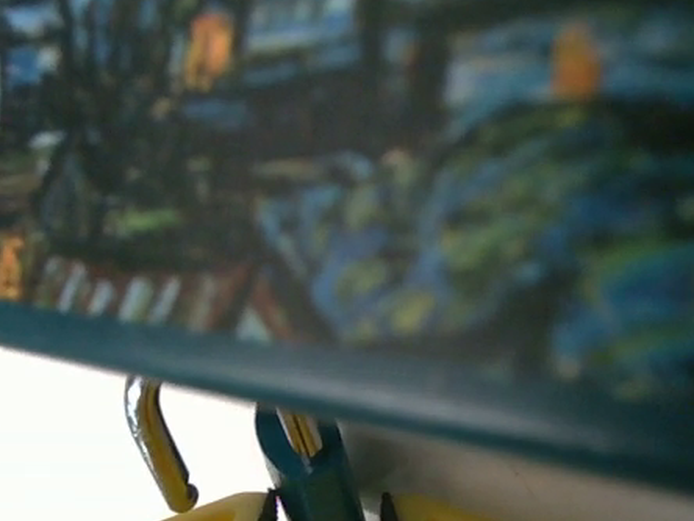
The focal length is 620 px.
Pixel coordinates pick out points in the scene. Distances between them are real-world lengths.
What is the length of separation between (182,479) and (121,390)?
54 mm

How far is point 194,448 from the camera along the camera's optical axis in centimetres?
12.5

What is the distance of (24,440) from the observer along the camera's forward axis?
15.7cm

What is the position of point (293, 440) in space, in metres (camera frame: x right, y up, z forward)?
(-0.007, -0.024, 0.082)

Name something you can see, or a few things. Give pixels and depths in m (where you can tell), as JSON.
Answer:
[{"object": "padlock", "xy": [321, 510], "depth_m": 0.082}, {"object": "painted tin", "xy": [482, 226]}]

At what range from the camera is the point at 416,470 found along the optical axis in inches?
3.91

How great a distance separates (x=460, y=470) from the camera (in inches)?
3.77

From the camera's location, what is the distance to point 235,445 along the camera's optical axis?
0.119 m

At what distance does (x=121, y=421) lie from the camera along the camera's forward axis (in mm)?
137

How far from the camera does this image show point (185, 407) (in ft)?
0.417

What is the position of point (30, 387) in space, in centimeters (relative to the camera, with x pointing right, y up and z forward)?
(-8.4, -3.3, 15.6)

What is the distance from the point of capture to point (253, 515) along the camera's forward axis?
0.078 metres

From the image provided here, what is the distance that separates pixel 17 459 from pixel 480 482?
0.419ft
